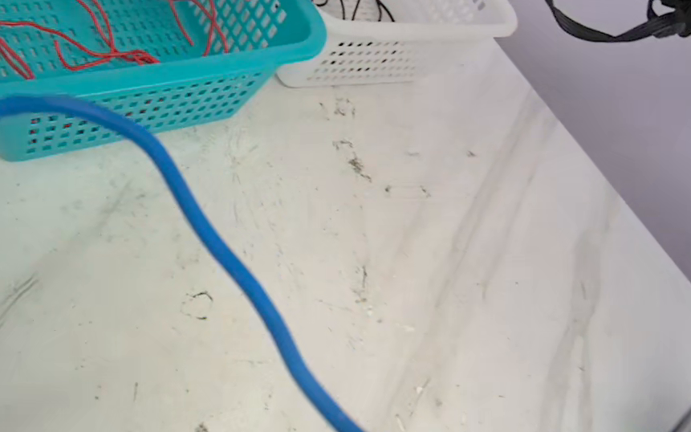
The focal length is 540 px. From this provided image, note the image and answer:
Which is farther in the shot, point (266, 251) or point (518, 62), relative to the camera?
point (518, 62)

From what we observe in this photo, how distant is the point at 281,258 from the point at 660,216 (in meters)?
0.55

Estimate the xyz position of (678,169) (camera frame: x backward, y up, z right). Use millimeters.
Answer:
(-729, 49, 391)

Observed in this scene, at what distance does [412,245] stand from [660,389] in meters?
0.28

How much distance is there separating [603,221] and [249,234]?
0.44 meters

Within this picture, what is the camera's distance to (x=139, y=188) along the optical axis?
0.39 meters

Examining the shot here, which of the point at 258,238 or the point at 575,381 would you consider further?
the point at 575,381

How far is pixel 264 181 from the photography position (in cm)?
45.3

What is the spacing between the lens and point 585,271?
0.60m

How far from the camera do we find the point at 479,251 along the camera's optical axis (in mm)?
538

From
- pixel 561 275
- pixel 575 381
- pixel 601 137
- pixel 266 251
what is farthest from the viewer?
pixel 601 137

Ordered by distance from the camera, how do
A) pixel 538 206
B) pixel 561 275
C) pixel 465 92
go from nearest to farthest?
pixel 561 275
pixel 538 206
pixel 465 92

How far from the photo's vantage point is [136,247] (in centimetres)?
36.4

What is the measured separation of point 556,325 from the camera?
0.54m

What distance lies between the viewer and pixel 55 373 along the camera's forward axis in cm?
29.6

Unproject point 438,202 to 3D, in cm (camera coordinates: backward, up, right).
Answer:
(-54.6, 1.1, 8.4)

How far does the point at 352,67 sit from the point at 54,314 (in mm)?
335

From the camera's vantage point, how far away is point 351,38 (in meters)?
0.47

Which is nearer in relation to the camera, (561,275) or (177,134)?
(177,134)

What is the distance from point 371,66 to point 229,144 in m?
0.17

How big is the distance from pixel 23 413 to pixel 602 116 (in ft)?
2.43

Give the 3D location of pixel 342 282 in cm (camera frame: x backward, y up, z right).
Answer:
(-43.9, -5.0, -0.6)

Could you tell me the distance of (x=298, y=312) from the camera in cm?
40.2
